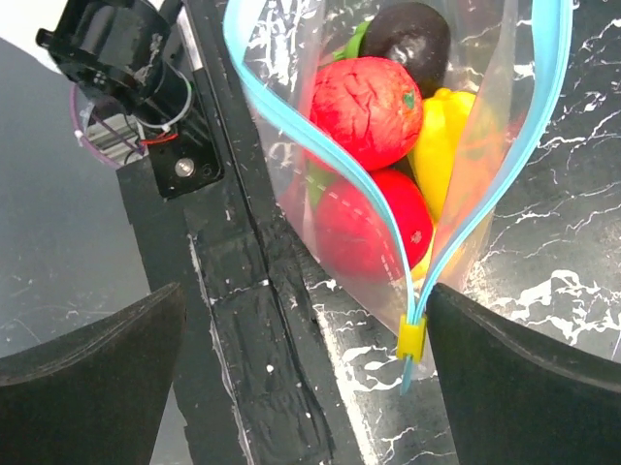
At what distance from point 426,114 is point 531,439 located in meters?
0.192

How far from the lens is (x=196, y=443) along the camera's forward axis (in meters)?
0.378

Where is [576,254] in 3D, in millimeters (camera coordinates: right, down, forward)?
(217, 18, 340)

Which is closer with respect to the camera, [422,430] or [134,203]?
[422,430]

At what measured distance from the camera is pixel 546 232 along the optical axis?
0.347 m

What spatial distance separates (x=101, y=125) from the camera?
45.8 cm

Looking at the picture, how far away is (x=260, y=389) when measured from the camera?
1.237 feet

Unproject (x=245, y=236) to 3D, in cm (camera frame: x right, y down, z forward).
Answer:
(-6.2, 0.4, 40.6)

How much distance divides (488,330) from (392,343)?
27.0 centimetres

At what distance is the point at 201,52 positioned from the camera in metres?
0.454

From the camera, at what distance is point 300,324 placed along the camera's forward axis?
381 millimetres

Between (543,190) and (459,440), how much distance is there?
0.980ft

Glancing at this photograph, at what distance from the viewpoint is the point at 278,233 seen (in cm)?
40.1

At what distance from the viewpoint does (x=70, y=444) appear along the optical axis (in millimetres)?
77

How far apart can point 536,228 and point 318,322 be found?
201 mm

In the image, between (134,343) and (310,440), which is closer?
(134,343)

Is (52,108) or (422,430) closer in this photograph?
(422,430)
